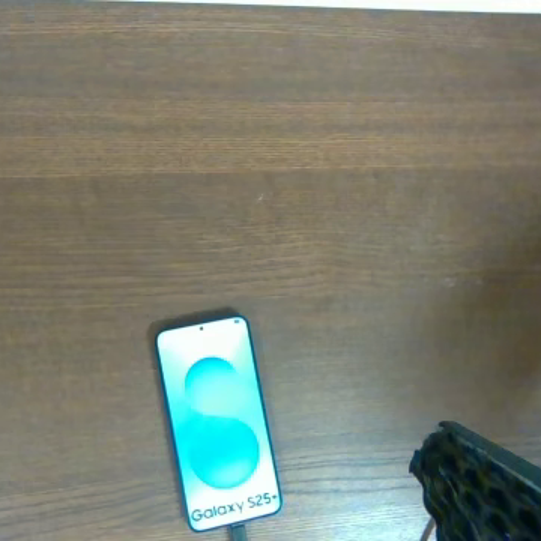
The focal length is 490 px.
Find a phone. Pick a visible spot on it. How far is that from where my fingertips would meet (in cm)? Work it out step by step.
Where the fingertips would meet: at (199, 444), depth: about 9.5 cm
Phone: at (205, 347), depth: about 38.4 cm
Forward = object depth - fingertip depth = 38.4 - 9.5 = 28.9 cm
Right of the fingertips: about 0.2 cm
Down from the fingertips: about 2.6 cm
Straight-line distance = sqrt(forward^2 + right^2 + down^2) = sqrt(28.9^2 + 0.2^2 + 2.6^2) = 29.0 cm
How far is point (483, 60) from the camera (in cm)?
45.1
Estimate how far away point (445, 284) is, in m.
0.426
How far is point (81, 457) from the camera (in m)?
0.373
